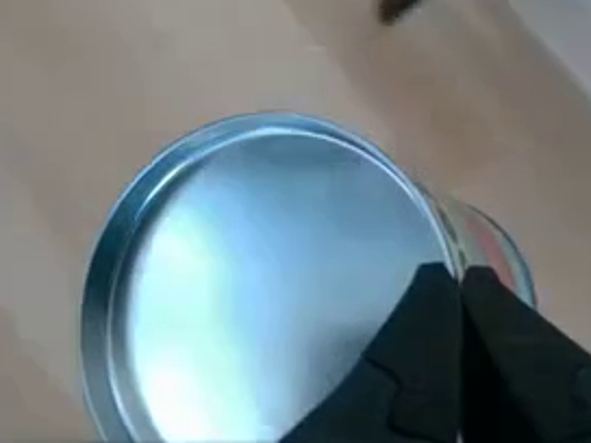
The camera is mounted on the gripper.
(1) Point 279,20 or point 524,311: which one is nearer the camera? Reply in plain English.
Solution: That's point 524,311.
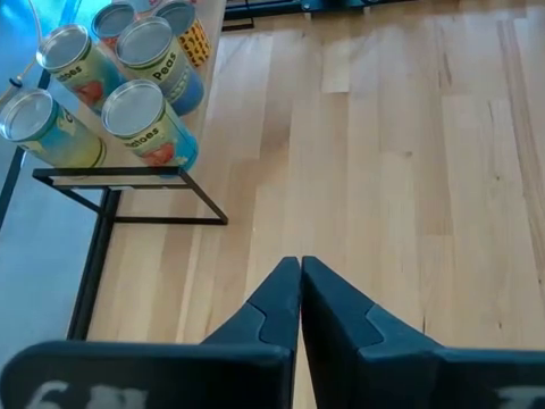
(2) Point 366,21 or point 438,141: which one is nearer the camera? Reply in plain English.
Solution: That's point 438,141.
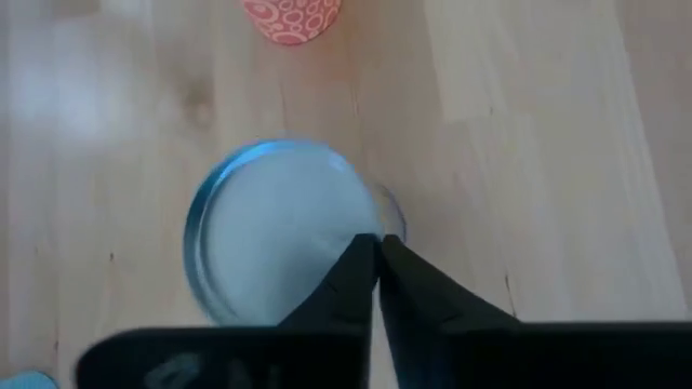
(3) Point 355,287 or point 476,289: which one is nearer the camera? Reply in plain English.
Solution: That's point 355,287.
